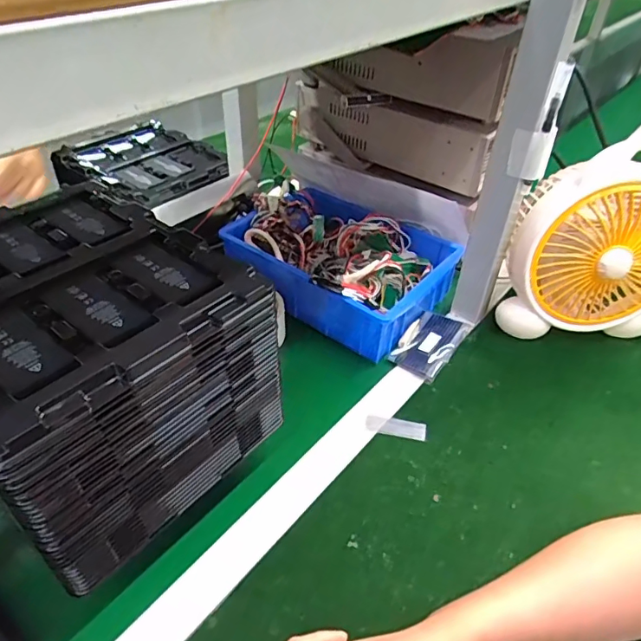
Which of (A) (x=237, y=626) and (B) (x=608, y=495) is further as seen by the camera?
(B) (x=608, y=495)

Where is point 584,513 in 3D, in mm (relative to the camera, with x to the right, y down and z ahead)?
(258, 188, 490)

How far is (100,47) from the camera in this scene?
0.641 ft

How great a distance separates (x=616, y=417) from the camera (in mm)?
582

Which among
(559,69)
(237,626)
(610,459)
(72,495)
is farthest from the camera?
(610,459)

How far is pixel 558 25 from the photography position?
0.607 meters

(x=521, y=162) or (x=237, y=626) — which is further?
(x=521, y=162)

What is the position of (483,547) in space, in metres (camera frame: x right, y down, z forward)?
(0.150, 0.209, 0.462)

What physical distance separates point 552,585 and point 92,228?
19.11 inches

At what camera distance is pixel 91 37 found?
192mm

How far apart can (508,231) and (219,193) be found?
415 mm

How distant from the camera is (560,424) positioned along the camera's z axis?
57.1 cm

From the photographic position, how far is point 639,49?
1723 millimetres

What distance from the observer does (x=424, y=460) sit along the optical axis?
1.739 feet

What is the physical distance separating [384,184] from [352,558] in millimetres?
445

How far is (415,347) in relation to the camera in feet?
2.102

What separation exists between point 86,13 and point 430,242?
597mm

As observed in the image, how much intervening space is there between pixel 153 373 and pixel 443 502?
0.318 m

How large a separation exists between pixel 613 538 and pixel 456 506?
13.5 cm

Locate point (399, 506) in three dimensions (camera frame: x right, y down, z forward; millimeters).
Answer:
(78, 182, 492)

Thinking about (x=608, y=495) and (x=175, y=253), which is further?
(x=608, y=495)

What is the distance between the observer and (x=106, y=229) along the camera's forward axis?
1.487ft

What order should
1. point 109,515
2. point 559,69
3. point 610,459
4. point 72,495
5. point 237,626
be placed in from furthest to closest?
point 610,459, point 559,69, point 237,626, point 109,515, point 72,495
